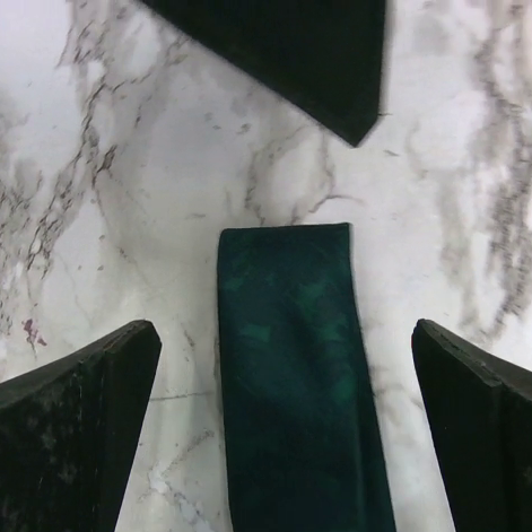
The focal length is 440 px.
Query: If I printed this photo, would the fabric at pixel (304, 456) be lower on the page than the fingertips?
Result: Yes
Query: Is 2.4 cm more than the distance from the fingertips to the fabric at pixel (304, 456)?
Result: No
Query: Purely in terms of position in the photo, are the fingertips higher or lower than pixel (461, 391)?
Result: Higher
